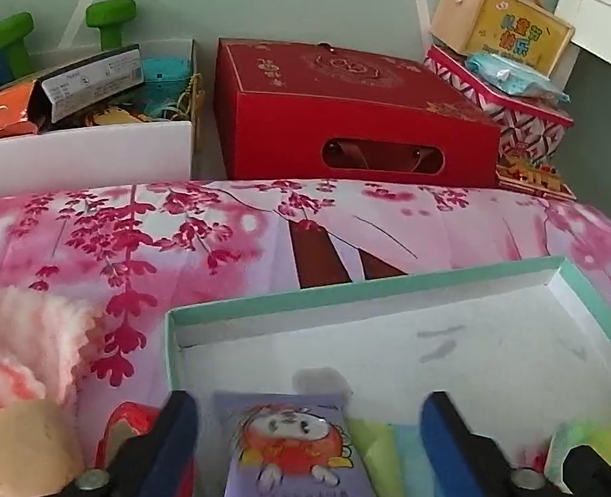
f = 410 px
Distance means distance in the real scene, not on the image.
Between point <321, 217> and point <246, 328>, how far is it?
12.0 cm
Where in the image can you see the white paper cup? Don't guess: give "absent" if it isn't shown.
absent
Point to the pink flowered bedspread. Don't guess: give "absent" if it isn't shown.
<208, 235>
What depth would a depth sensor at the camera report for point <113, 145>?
29.9 cm
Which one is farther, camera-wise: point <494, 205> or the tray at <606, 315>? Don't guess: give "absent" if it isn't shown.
Point <494, 205>
